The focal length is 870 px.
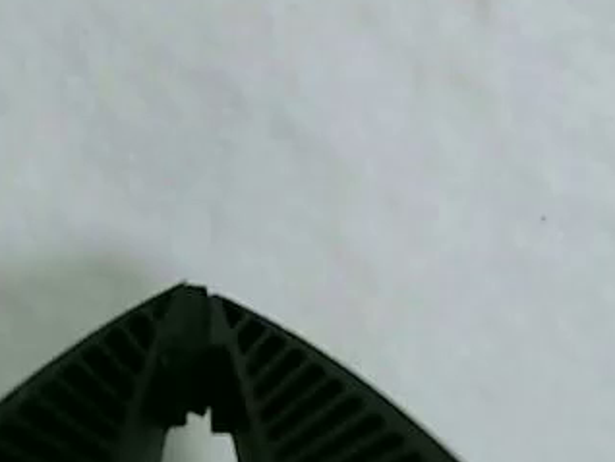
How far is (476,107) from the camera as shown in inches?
5.46

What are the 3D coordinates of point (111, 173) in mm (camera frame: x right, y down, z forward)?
(-31, -9, 137)

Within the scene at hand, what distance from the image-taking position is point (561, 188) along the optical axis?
0.14 m

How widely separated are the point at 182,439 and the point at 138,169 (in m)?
0.04

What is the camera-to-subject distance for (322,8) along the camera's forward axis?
13.9 cm

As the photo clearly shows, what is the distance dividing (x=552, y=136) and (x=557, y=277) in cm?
2.2

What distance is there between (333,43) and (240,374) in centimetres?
5.8

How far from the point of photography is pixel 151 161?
13.7cm

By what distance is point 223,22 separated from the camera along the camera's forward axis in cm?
13.9

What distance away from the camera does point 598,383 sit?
0.447ft

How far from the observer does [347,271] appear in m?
0.14

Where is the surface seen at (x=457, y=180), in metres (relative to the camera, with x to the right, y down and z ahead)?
(0.023, -0.008, 0.138)

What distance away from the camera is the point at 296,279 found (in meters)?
0.14

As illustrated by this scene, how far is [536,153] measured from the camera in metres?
0.14

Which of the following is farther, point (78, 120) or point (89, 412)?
point (78, 120)

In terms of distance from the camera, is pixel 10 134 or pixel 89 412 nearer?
pixel 89 412

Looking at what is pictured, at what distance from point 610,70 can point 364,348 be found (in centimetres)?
5.8

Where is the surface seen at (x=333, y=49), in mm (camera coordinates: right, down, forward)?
(4, -29, 139)

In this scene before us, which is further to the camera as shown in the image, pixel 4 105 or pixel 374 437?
pixel 4 105

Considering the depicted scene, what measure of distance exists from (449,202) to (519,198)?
11 millimetres

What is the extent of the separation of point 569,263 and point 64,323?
7.9 centimetres
